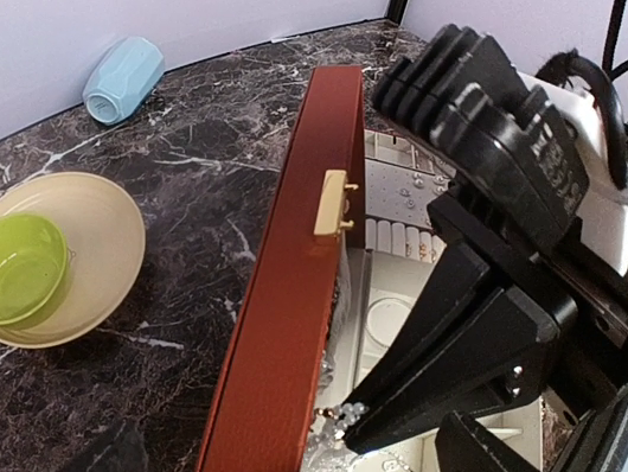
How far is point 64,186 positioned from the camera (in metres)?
0.37

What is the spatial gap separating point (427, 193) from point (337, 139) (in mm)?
312

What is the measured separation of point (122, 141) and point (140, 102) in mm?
58

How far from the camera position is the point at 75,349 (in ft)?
0.98

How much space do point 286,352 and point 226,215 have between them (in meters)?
0.32

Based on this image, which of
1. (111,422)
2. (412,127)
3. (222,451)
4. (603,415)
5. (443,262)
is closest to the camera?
(412,127)

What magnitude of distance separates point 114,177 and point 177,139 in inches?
3.72

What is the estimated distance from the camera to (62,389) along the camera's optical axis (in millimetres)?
277

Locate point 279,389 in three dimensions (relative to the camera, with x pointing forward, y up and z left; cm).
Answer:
(10.9, -4.3, 0.9)

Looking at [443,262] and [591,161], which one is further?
[443,262]

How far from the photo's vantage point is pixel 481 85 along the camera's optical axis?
6.3 centimetres

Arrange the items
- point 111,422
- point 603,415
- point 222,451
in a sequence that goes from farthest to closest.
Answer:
point 603,415
point 111,422
point 222,451

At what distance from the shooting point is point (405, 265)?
1.183ft

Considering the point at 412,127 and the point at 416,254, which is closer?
the point at 412,127

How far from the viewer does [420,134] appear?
6.7 centimetres

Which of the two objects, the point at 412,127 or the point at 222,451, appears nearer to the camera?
the point at 412,127

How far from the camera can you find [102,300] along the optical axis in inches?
12.68

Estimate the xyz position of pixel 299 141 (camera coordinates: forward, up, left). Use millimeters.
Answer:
(175, 41, 6)

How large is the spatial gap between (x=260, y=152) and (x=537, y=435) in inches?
16.51

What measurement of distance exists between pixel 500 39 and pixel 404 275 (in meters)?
0.65

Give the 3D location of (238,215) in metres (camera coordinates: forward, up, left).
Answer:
(0.420, 0.022, 0.079)

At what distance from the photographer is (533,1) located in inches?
24.81

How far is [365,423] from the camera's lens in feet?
0.43
